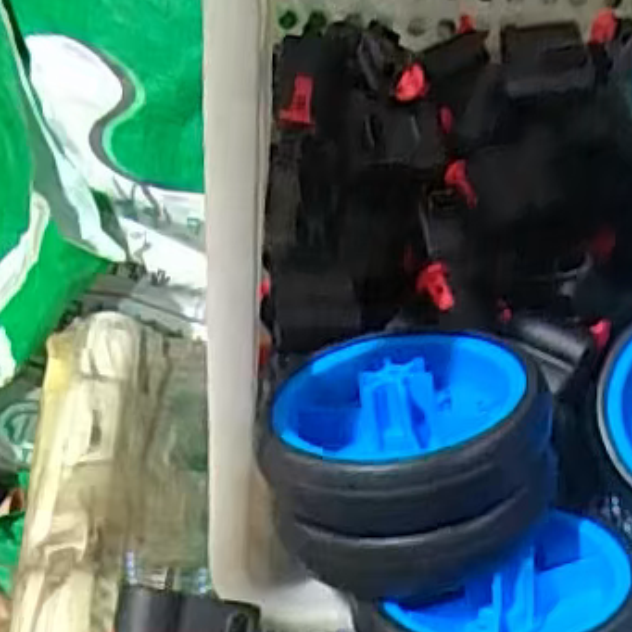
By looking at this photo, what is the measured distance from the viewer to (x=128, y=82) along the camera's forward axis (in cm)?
72.3

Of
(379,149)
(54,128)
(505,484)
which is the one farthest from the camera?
(54,128)

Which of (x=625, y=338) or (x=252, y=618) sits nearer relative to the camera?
(x=252, y=618)

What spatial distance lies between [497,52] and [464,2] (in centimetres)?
4.3

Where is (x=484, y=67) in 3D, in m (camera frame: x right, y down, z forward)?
(0.101, -0.148, 0.648)

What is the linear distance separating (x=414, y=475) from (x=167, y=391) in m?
0.292

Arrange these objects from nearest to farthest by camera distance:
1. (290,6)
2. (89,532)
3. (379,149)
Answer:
(89,532)
(379,149)
(290,6)

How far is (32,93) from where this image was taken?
0.765 m

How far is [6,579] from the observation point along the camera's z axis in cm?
71.7

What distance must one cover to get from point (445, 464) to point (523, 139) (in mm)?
249

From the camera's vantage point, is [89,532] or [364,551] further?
[89,532]

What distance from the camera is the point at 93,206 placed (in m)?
0.753

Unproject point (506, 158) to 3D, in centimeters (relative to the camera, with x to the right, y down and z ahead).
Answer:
(10.8, -8.9, 61.0)

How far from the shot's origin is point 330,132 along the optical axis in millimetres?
666

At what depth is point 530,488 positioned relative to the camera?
0.455 meters

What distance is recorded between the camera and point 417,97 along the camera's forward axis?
0.614 m

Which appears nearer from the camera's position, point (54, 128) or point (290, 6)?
point (290, 6)

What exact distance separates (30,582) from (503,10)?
442 millimetres

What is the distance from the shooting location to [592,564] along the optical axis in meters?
0.494

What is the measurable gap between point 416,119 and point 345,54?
56 mm

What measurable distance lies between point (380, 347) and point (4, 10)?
1.431ft

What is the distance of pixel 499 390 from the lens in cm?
52.6

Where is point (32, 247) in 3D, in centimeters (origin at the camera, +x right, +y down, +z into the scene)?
(-18.5, -4.4, 72.0)
